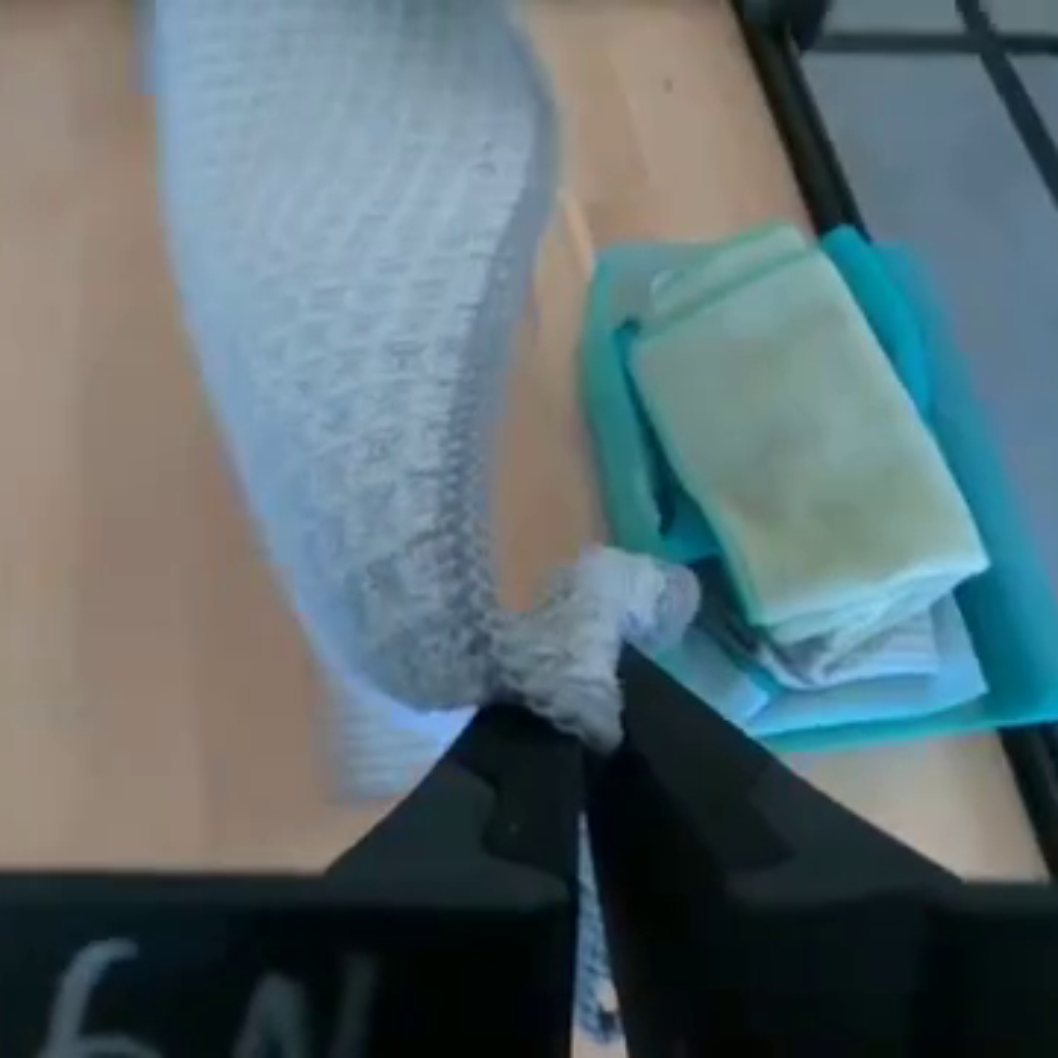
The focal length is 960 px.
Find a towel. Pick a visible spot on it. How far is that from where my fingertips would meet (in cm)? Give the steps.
Where the fingertips would meet: at (571, 694), depth ≈ 10.9 cm
Towel: at (800, 454), depth ≈ 43.5 cm
Ahead = object depth - fingertip depth = 43.5 - 10.9 = 32.6 cm
Right of the fingertips ≈ 13.6 cm
Down from the fingertips ≈ -5.4 cm
Distance = √(ahead² + right² + down²) = √(32.6² + 13.6² + (-5.4)²) = 35.7 cm
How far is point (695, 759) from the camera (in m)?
0.076
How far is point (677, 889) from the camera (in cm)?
6.7
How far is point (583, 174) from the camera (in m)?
0.583
